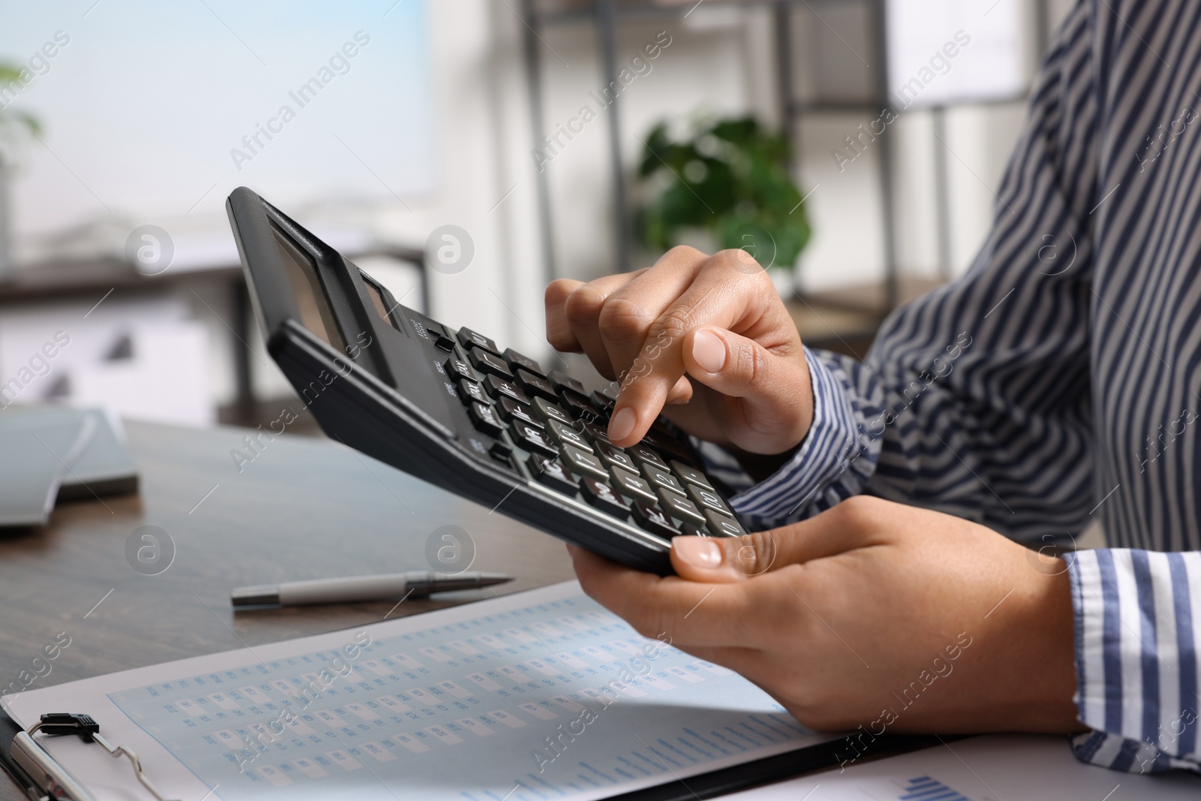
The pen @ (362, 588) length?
Around 118 millimetres
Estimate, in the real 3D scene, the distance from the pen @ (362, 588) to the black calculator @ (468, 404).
Around 174 millimetres
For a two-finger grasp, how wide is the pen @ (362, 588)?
Around 10 millimetres
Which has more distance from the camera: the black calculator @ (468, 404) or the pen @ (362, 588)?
The pen
